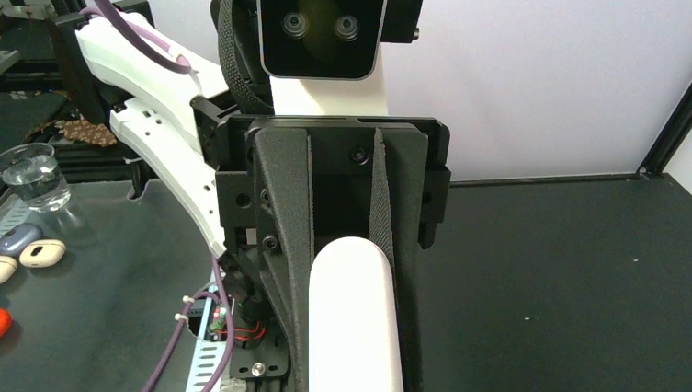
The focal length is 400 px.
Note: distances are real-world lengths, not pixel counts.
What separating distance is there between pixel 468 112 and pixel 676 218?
400 mm

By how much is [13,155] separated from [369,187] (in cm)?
75.3

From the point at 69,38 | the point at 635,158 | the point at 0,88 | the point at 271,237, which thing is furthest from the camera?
the point at 0,88

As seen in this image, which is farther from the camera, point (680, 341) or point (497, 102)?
point (497, 102)

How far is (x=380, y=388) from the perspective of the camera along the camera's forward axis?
9.2 centimetres

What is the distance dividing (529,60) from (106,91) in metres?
0.621

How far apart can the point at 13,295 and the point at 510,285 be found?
705 millimetres

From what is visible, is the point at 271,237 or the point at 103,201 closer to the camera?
the point at 271,237

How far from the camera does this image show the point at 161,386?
0.464 meters

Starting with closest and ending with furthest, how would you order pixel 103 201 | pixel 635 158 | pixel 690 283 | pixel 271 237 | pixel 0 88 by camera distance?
pixel 271 237 → pixel 690 283 → pixel 103 201 → pixel 635 158 → pixel 0 88

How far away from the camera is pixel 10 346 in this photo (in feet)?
1.636

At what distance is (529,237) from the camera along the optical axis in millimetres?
641

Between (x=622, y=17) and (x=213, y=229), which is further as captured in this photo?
(x=622, y=17)

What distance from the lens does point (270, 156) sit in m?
0.142

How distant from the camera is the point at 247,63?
7.75 inches

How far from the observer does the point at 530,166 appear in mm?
812

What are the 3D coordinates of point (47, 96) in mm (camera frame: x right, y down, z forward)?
(-766, -256, 1021)

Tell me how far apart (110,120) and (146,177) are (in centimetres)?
31.4

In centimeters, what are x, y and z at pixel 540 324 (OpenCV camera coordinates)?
(26.1, 17.1, 52.4)

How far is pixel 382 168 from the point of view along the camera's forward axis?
141mm

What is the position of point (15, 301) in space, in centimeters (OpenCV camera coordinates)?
(-45.8, 14.6, 54.8)

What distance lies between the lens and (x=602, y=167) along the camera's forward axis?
82.5cm

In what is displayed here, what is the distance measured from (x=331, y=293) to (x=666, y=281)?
676mm
